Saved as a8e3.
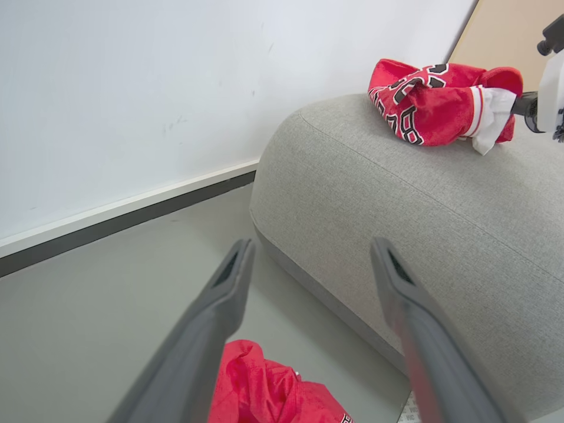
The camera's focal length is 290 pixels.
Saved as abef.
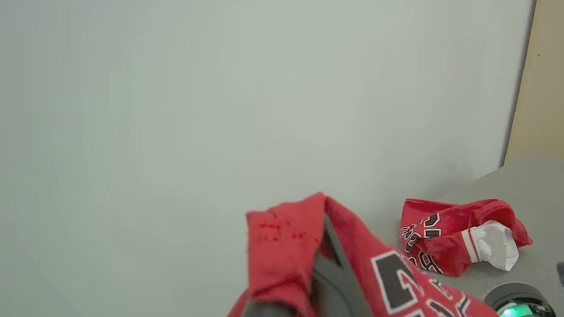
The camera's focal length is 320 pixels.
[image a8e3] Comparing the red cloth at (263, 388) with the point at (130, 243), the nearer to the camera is the red cloth at (263, 388).
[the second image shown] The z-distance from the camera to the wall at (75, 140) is 527 millimeters.
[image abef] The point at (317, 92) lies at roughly 799 millimeters from the camera.
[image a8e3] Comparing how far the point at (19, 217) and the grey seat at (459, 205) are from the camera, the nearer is the grey seat at (459, 205).
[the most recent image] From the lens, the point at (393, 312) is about 92 millimeters away.
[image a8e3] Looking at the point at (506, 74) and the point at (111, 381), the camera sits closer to the point at (506, 74).
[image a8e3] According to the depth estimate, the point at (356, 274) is 411 millimeters from the camera.
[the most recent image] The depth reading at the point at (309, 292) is 78 millimeters.
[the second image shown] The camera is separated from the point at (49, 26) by 485 millimeters.
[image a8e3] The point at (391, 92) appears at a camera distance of 386 millimeters.
